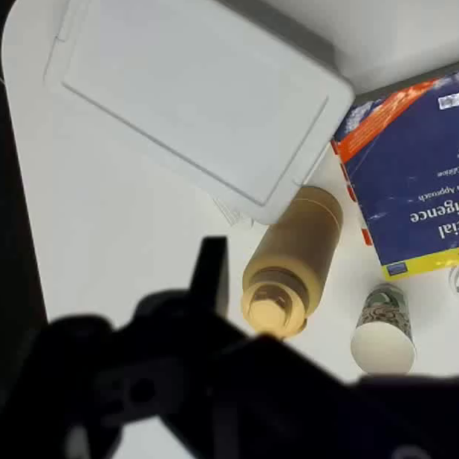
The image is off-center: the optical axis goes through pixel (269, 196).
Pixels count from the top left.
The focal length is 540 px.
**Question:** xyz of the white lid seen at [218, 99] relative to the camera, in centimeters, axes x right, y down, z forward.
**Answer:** -5.9, -10.8, 61.3

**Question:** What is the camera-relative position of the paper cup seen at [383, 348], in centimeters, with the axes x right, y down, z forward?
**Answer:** 14.4, 19.5, 69.6

